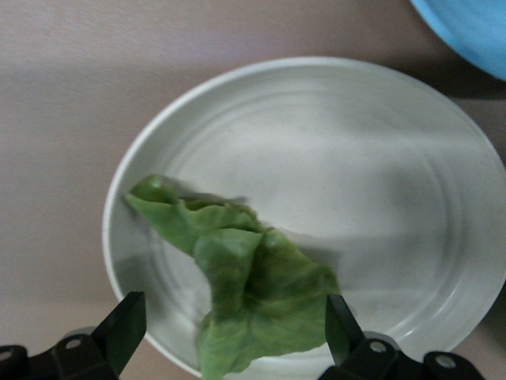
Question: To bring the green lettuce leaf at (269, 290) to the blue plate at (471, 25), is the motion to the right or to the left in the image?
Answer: right

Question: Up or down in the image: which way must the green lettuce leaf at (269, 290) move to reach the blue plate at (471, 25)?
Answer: up

